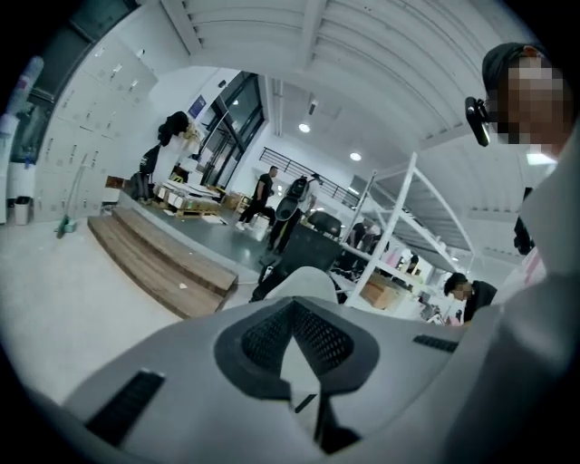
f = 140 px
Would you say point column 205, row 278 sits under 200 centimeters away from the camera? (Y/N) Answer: Y
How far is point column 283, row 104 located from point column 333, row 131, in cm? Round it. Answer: 235 centimeters
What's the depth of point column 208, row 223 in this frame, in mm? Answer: 2142 millimeters
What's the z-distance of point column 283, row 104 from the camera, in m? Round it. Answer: 4.34 meters
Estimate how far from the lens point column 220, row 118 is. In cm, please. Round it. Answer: 292 centimeters
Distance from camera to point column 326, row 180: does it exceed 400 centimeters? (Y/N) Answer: Y
